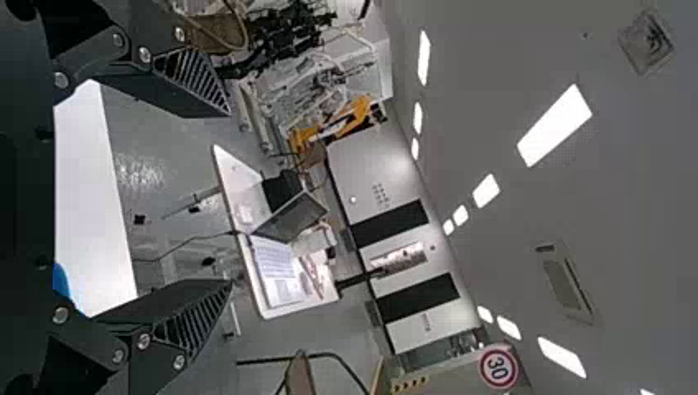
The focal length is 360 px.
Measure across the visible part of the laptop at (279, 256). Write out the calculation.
True size ≈ 35.0 cm
Opposite edges: (268, 304), (295, 196)
Apparent size = √((295 − 268)² + (304 − 196)²) = 111 px
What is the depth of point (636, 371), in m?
3.111
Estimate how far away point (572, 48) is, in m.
2.438
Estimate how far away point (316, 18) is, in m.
3.022
